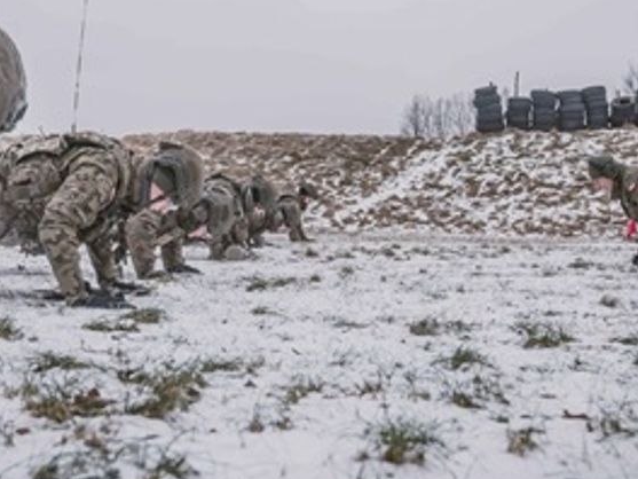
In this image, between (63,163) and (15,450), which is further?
(63,163)

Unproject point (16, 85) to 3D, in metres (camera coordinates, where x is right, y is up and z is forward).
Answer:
(-1.67, 0.85, 3.53)

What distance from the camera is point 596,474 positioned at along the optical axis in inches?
95.1

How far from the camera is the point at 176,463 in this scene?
87.9 inches

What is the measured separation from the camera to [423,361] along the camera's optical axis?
418cm

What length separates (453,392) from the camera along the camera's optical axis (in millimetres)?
3360

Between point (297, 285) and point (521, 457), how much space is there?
5.91m

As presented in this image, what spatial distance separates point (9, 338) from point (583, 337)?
3997 millimetres

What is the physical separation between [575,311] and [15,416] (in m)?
5.15

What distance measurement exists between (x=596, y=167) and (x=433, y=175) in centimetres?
1806

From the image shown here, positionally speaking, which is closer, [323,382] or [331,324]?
[323,382]

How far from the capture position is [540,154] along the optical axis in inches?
1195

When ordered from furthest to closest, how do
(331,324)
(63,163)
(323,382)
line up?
(63,163), (331,324), (323,382)

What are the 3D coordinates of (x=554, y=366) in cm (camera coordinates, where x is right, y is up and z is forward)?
(133, -71, 415)

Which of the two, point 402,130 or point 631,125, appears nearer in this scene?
point 631,125

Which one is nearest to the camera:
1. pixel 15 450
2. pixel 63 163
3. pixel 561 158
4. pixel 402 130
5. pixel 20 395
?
pixel 15 450

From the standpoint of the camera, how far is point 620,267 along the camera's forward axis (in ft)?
36.7

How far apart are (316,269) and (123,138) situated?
26549mm

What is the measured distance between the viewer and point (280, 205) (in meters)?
17.6

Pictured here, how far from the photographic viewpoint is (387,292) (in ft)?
25.4

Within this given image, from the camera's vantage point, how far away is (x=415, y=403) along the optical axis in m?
3.24

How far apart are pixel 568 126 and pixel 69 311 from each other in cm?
3199

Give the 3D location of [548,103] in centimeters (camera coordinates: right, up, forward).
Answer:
(1125, 681, 3442)
